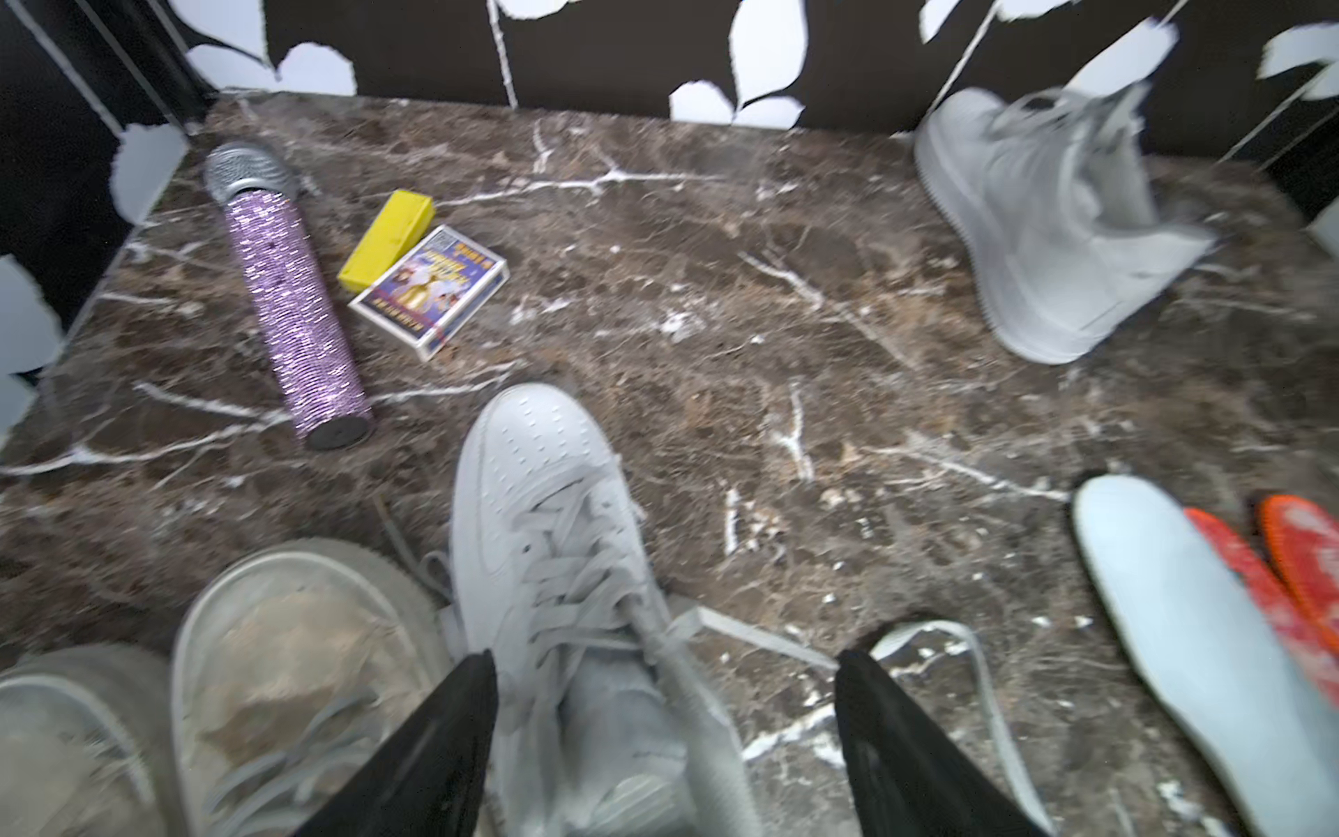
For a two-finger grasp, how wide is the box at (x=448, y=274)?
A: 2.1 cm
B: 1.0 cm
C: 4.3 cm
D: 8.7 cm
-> D
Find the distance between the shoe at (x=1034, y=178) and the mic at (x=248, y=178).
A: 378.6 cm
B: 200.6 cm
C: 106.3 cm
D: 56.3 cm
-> D
